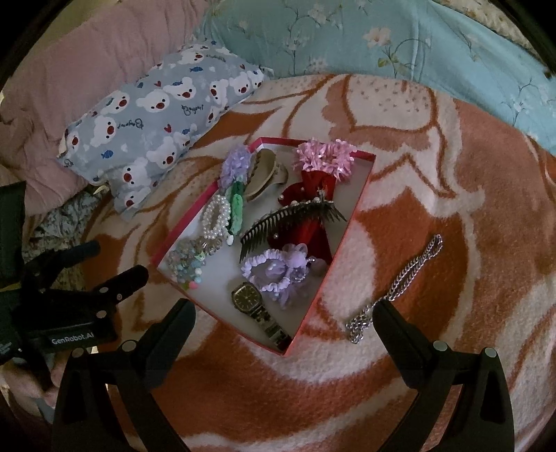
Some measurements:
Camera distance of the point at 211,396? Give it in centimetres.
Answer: 16.5 cm
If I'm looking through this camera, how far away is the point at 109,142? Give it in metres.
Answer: 0.301 m
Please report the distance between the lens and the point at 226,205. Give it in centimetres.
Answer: 26.7 cm
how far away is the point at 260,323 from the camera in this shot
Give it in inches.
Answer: 8.0 in
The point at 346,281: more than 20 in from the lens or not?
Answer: nope
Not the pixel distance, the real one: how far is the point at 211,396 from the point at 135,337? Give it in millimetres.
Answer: 111 mm
